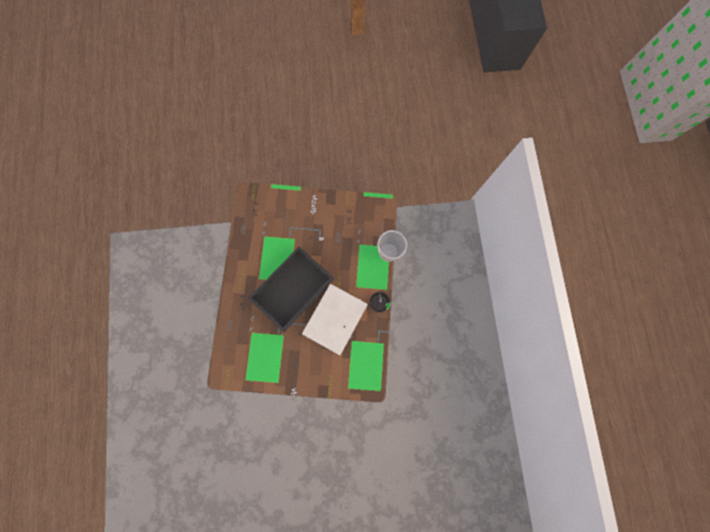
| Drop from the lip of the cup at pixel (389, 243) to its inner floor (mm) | 76 |
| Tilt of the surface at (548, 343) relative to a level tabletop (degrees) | 90 |
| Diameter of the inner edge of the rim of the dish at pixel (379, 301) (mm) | 48 |
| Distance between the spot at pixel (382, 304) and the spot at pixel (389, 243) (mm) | 164 |
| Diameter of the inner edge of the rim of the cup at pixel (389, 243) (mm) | 67 |
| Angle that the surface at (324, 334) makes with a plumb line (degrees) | 90 |
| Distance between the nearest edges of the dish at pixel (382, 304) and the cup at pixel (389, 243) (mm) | 81 |
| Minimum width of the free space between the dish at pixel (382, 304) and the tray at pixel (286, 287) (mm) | 105 |
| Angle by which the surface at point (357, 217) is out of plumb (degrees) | 90 |
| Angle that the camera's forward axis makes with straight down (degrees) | 12 |
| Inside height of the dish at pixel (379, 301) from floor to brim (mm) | 11 |
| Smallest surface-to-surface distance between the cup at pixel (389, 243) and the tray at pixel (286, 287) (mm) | 130 |
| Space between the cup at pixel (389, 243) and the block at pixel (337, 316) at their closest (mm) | 122 |
